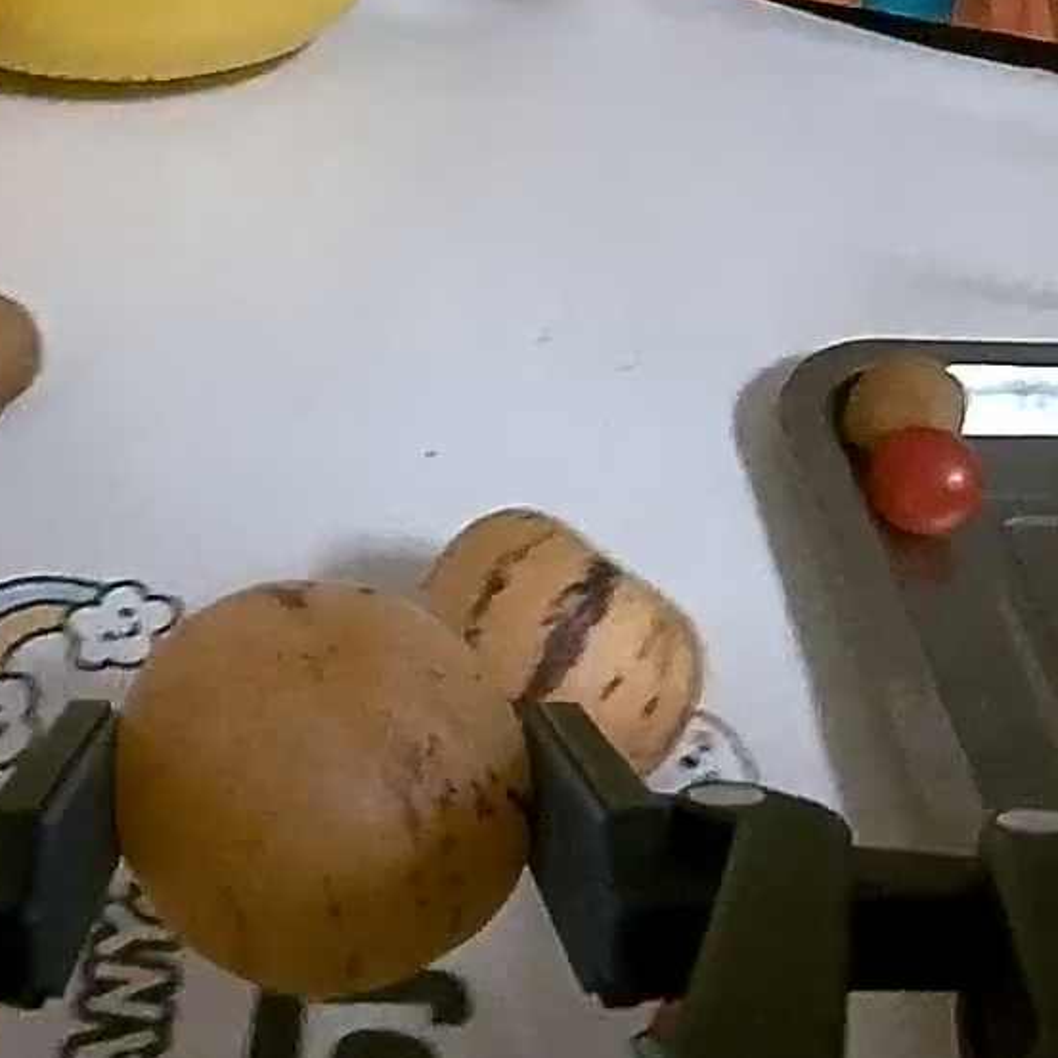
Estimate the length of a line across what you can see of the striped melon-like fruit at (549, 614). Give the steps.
Real span ≈ 4.8 cm
Endpoints: (450, 543), (694, 718)
Span in the image = √((694 - 450)² + (718 - 543)²) = 300 px
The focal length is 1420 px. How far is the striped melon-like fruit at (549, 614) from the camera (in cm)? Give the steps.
Depth = focal length × real span / span in the image = 1420 × 4.8 / 300 = 22.7 cm
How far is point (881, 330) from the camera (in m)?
0.37
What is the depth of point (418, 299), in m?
0.36
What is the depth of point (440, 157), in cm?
42.5
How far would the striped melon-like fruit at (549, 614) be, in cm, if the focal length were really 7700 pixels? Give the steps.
Depth = focal length × real span / span in the image = 7700 × 4.8 / 300 = 123.2 cm
